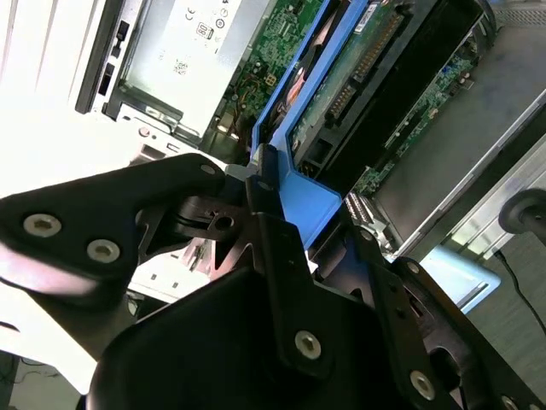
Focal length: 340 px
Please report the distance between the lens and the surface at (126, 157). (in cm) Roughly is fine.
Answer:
~47 centimetres
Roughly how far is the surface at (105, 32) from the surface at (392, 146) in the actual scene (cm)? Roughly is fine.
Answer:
~36 centimetres
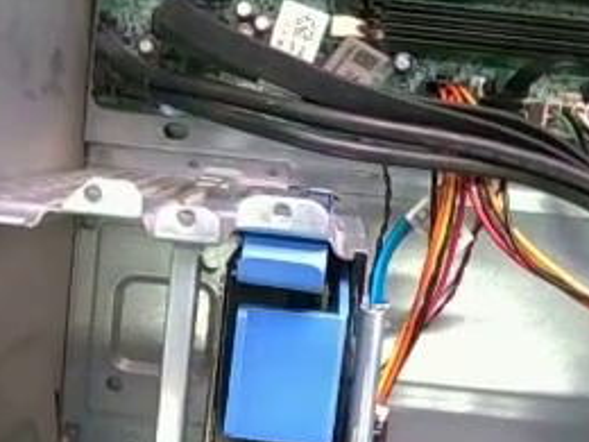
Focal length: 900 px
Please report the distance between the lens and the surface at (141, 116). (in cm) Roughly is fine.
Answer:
~32 centimetres
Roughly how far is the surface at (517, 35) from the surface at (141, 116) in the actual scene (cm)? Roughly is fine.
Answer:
~13 centimetres
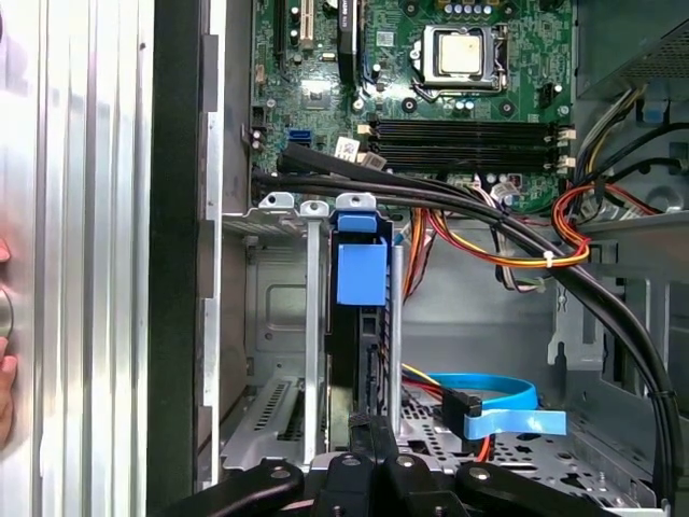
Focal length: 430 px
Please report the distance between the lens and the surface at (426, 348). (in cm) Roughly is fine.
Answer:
~34 centimetres
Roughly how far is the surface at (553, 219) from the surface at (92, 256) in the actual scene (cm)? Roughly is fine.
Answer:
~35 centimetres
